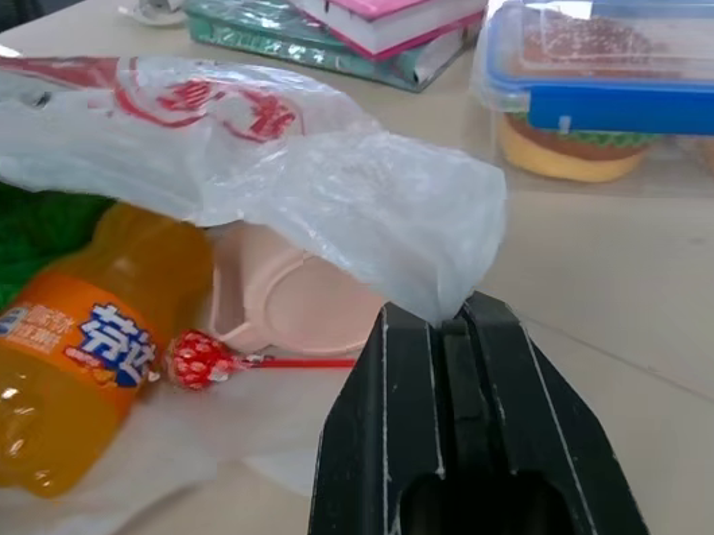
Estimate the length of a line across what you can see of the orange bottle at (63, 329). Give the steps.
True size ≈ 5.5 cm
Endpoints: (22, 293), (137, 393)
Size in the image = √((137 - 22)² + (393 - 293)²) = 152 px
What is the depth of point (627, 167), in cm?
29.1
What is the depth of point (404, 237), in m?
0.093
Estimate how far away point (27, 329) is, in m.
0.181
